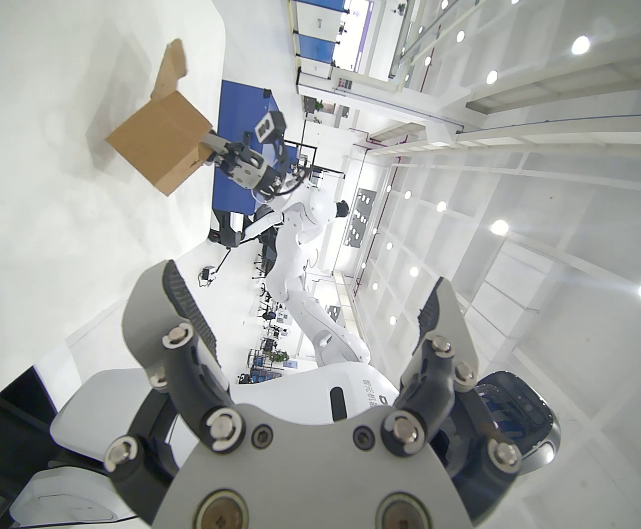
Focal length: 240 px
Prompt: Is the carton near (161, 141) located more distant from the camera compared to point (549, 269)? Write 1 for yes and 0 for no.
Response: 0

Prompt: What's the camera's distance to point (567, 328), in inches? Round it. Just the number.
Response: 127

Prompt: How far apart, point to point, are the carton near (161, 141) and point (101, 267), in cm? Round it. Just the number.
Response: 21

